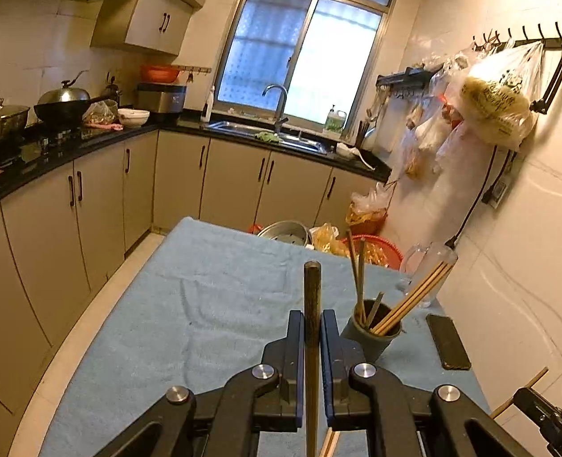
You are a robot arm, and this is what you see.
- Does the camera see the point at (160, 393) at a greater distance than the holder seen at (372, 339)? (yes/no)
- No.
- Does the camera see the point at (511, 372) at a greater distance than the point at (106, 397)? (yes/no)
- Yes.
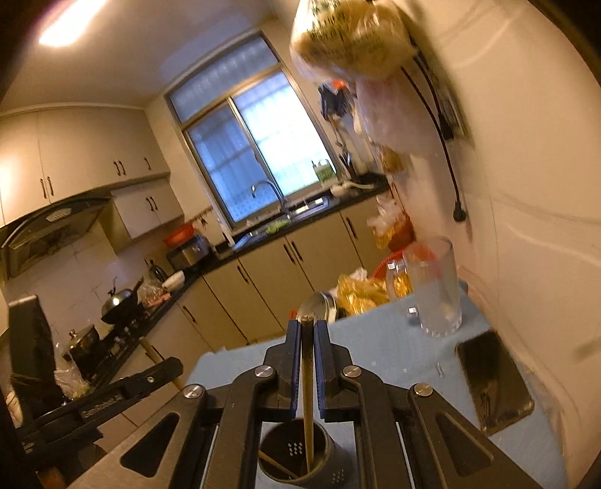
- Does the camera see the point at (145, 275) at a greater distance than the spoon seen at (307, 376)? (yes/no)
- Yes.
- Does the camera see the point at (331, 74) at a greater distance than the dark perforated cup seen at (334, 463)? (yes/no)
- Yes.
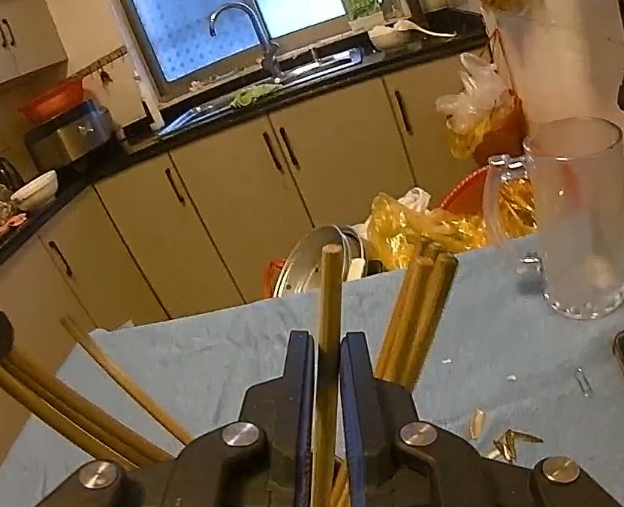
- Does the camera see the light wooden chopstick seen at (329, 317) at a greater distance than the point at (24, 472)? (yes/no)
- No.
- Does the camera see the point at (230, 332) at a greater distance than the point at (138, 200)? (yes/no)
- No.
